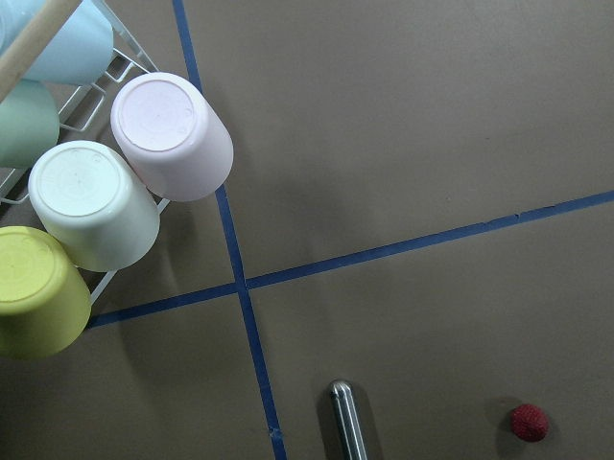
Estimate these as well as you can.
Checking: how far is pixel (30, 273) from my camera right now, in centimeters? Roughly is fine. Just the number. 26
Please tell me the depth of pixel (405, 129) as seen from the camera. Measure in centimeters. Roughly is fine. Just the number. 42
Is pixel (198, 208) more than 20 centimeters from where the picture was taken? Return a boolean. true
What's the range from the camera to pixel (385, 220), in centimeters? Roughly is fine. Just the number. 41
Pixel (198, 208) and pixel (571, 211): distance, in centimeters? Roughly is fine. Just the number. 35
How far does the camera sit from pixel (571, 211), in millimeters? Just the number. 416
